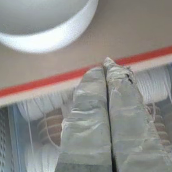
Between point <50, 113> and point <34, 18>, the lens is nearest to point <34, 18>.
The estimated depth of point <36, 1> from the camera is 0.286 metres.
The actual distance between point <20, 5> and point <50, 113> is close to 0.255 metres.
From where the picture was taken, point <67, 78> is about 0.274 metres away.
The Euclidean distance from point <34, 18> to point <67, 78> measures 0.071 metres.
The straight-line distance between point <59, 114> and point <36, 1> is 0.261 metres.
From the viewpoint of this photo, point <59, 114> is 0.507 metres away.
